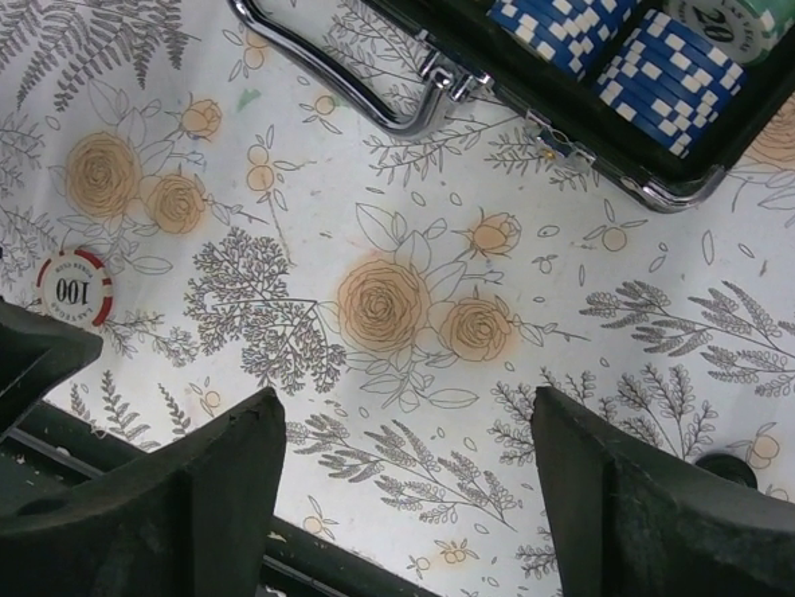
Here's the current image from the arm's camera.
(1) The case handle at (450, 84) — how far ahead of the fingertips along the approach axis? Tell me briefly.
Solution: The case handle at (450, 84) is 11.7 centimeters ahead.
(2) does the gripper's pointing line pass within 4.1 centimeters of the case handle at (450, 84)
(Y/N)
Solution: Y.
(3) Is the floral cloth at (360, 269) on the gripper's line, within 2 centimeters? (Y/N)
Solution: N.
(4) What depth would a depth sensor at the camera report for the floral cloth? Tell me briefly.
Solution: That's 24.9 centimeters.
